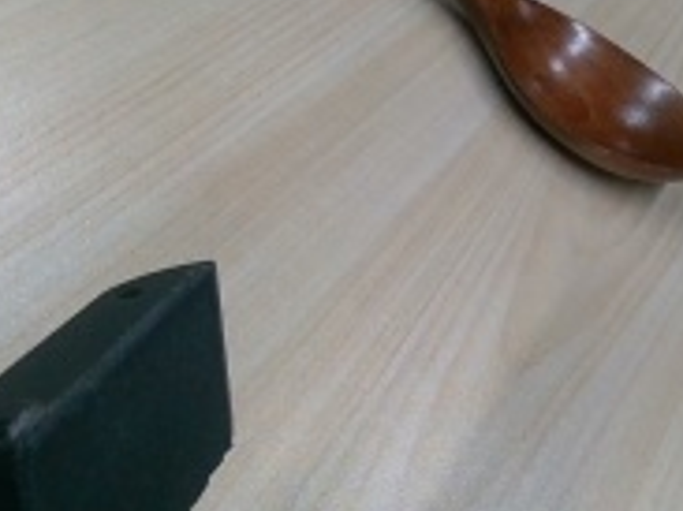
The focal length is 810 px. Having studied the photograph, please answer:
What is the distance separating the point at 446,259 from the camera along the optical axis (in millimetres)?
170

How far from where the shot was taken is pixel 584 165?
198mm

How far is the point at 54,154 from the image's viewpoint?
154mm

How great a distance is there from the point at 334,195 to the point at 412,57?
4.8 cm

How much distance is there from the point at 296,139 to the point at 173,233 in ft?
0.112

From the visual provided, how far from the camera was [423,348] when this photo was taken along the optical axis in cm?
15.8

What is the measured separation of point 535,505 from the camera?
14.8 cm

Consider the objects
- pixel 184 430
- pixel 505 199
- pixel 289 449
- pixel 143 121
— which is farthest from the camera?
pixel 505 199

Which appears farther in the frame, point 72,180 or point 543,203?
point 543,203

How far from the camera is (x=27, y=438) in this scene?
6.7cm

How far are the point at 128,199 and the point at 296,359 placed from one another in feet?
0.135

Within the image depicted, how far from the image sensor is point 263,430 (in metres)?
0.140

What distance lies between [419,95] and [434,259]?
1.74 inches

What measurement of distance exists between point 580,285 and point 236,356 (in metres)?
0.079

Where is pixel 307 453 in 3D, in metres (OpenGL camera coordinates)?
(-0.005, -0.033, -0.141)

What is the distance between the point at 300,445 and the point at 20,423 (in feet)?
0.257

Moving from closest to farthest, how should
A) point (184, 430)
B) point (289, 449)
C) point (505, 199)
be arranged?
1. point (184, 430)
2. point (289, 449)
3. point (505, 199)

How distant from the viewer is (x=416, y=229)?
171 mm

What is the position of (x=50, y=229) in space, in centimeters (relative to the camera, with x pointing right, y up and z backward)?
(-4.7, 0.4, -14.7)

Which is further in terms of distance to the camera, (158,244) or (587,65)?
(587,65)

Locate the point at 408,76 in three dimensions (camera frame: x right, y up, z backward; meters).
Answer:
(0.016, 0.042, -0.193)

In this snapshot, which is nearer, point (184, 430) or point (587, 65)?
point (184, 430)

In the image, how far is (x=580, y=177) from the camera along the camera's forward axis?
196mm
